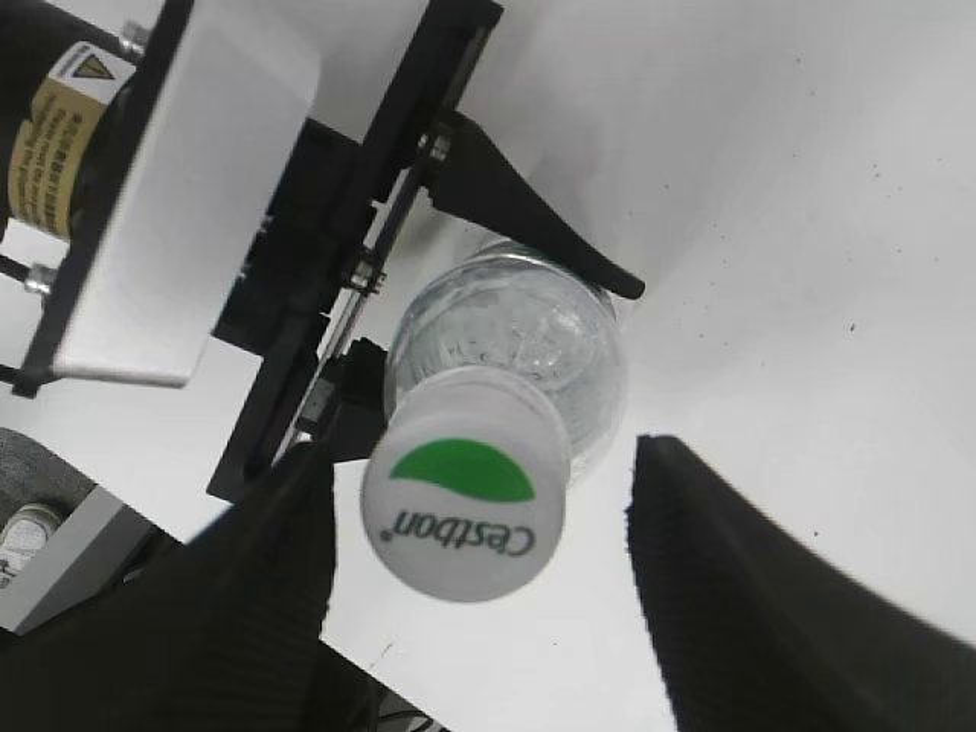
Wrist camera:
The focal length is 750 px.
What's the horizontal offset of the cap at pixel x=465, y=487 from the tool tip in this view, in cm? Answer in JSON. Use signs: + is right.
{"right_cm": -0.3}

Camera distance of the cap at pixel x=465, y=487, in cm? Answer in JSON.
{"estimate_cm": 10.8}

